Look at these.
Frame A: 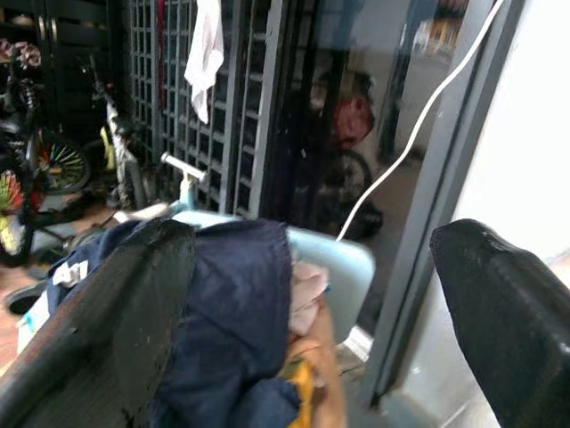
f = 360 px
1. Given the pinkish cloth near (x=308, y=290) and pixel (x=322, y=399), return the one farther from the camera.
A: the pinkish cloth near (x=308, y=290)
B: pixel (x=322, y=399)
A
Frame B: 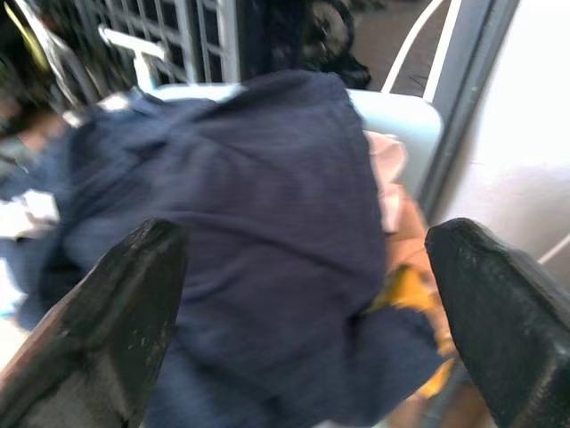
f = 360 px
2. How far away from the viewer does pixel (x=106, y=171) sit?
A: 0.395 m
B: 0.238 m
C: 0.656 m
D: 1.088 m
B
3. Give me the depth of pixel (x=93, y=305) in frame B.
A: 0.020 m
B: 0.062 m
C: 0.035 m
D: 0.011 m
B
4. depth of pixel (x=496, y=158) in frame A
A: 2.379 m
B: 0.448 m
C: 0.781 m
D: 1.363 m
C
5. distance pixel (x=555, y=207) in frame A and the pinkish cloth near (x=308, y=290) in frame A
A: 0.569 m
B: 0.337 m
A
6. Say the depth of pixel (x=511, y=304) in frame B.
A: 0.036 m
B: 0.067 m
B
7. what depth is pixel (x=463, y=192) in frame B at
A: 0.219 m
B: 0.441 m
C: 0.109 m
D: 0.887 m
D
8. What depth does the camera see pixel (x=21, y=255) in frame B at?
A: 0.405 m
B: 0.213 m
B
